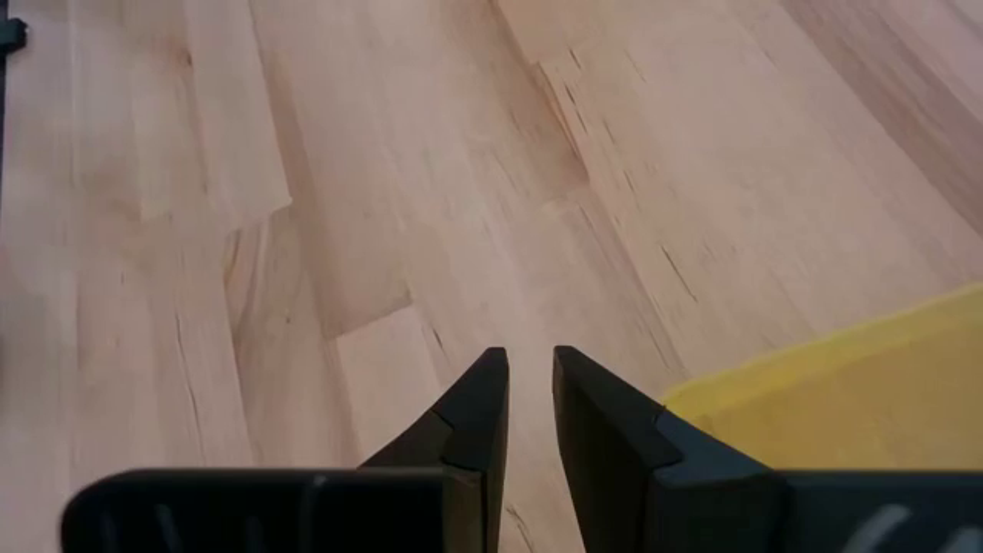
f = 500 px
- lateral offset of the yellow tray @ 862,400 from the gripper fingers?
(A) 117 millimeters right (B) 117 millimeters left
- (A)
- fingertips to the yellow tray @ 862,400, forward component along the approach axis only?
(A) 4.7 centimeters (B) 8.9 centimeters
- (A)
